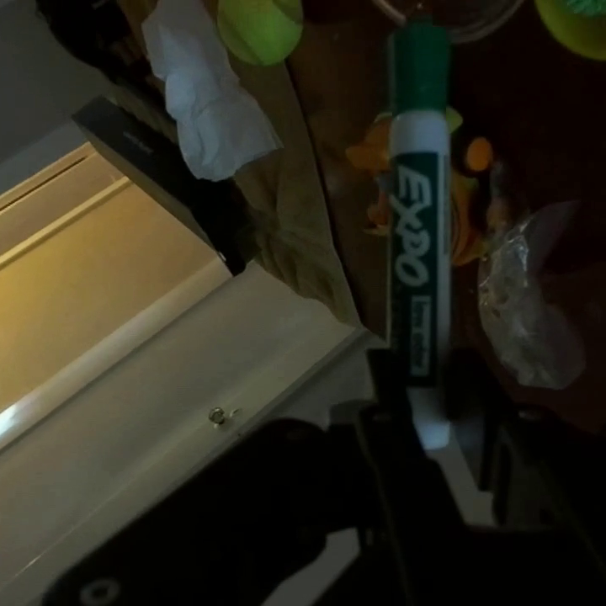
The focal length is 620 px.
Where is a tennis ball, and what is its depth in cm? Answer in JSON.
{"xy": [261, 23], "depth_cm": 43.2}
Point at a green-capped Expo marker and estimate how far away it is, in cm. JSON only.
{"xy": [417, 40], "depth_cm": 14.7}
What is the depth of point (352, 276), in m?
0.724
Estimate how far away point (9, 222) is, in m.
3.776
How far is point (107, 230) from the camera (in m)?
3.581
